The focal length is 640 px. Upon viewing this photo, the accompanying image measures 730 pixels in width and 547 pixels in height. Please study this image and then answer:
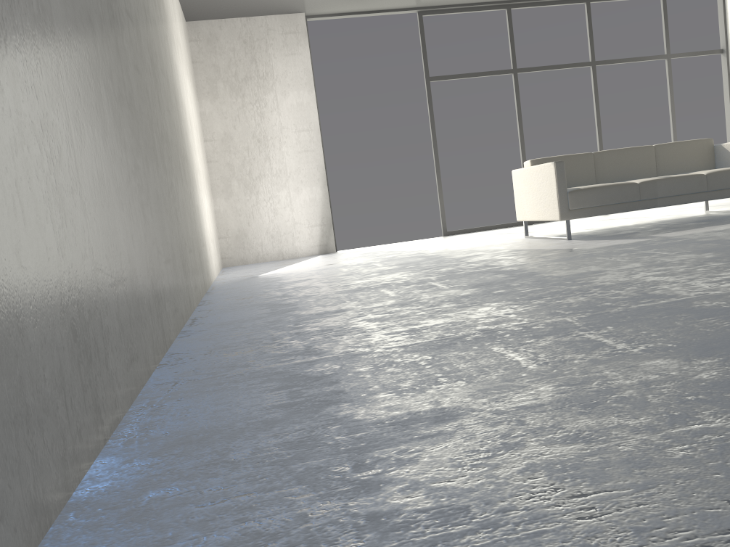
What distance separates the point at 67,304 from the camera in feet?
4.04

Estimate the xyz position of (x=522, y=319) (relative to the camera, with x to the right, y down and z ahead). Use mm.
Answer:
(514, 151, 2105)

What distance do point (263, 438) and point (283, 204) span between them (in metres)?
5.62

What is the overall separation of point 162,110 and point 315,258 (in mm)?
3149

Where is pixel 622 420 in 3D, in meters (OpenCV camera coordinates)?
(0.45, 0.26, 1.13)

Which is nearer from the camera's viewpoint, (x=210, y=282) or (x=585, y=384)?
(x=585, y=384)

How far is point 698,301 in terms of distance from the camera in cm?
204

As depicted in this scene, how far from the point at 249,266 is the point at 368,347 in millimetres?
4548

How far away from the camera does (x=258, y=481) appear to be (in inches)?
41.9

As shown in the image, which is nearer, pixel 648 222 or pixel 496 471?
pixel 496 471

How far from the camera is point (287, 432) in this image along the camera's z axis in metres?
1.29

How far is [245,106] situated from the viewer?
260 inches

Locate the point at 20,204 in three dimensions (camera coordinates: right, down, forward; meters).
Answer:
(-0.57, -0.11, 1.06)

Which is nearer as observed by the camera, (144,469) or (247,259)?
(144,469)

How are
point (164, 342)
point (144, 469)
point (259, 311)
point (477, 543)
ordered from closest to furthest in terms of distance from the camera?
point (477, 543), point (144, 469), point (164, 342), point (259, 311)

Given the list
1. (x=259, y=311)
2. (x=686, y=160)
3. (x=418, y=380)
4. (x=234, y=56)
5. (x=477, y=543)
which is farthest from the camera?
(x=234, y=56)

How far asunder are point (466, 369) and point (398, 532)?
0.78 meters

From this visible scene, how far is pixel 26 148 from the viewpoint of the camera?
3.69 feet

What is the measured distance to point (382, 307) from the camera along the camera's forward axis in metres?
2.72

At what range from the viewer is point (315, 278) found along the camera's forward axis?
14.1 feet

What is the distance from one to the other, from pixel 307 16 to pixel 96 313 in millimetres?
6005

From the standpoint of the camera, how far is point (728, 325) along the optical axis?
169 centimetres

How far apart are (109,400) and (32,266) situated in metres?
0.48
